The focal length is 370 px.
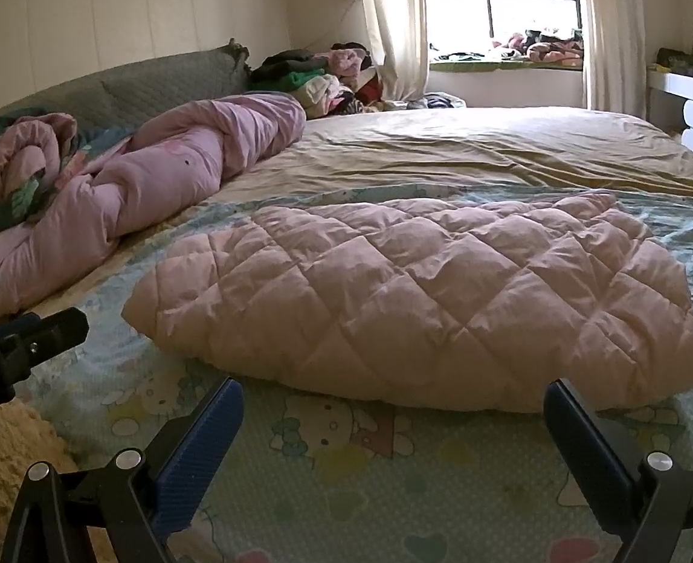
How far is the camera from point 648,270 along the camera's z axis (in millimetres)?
237

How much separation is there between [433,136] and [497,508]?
112.0cm

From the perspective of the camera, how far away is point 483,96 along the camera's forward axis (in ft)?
8.04

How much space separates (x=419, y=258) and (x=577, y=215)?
0.20m

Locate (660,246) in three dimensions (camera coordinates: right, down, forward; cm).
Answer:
(30.3, -3.4, 26.4)

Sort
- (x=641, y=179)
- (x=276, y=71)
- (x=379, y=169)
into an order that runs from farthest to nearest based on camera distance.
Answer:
(x=276, y=71)
(x=379, y=169)
(x=641, y=179)

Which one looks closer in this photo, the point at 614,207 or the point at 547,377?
the point at 547,377

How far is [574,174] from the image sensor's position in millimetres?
645

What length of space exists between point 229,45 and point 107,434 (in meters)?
2.35

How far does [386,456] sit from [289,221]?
0.906ft

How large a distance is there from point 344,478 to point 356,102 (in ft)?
7.27

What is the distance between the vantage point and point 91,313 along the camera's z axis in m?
0.57

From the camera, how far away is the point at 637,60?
1.69m

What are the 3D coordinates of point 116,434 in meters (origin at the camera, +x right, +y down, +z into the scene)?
(-0.248, 0.158, 0.313)

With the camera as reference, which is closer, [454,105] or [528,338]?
[528,338]

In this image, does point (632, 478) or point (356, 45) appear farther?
point (356, 45)

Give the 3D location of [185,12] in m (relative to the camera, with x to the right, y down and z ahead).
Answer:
(-1.058, -1.621, 1.680)

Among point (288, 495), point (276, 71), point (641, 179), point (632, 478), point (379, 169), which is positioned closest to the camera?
point (632, 478)

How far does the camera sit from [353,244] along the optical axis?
34.0cm

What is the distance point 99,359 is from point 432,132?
1.16 metres

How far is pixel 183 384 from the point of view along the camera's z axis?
0.37 metres

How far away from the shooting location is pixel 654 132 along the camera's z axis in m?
0.93

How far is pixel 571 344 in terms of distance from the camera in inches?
8.60
